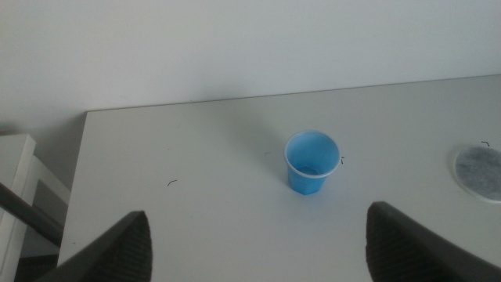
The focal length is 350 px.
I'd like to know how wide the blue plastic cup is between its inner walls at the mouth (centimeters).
6 centimeters.
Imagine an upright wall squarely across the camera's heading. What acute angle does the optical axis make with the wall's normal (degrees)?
55°.
